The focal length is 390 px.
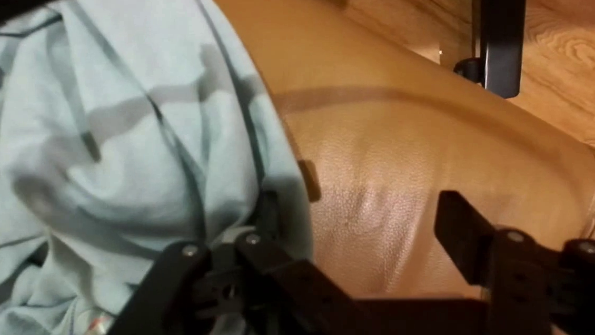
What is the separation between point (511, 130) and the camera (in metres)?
0.28

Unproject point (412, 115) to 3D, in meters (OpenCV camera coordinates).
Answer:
(0.071, -0.033, 0.242)

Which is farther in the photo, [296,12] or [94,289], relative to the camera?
[296,12]

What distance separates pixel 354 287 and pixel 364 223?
3.9 cm

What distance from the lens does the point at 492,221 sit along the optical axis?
0.27m

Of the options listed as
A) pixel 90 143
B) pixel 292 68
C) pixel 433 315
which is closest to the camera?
pixel 433 315

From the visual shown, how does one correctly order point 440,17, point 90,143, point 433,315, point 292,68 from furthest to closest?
point 440,17 > point 292,68 > point 90,143 > point 433,315

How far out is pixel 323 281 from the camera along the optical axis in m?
0.09

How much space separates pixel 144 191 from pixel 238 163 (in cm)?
3.6

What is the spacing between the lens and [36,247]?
0.455 feet

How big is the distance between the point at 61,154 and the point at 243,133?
6.4cm

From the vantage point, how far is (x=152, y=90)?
147mm

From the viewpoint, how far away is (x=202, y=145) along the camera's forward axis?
0.494 ft

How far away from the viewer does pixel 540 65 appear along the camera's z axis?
0.93 meters

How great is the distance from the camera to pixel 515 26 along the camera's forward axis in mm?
749

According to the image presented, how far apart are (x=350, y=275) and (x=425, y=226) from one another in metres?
0.06

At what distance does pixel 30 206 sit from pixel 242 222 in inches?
2.83

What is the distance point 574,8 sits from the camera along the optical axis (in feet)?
3.04

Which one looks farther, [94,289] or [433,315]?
[94,289]

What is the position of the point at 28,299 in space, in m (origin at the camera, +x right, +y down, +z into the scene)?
(-0.101, 0.049, 0.142)

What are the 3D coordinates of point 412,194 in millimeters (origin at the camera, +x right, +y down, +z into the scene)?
(71, 17, 241)

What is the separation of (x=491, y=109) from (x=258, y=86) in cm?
19.2

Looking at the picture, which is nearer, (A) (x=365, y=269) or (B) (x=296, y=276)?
(B) (x=296, y=276)
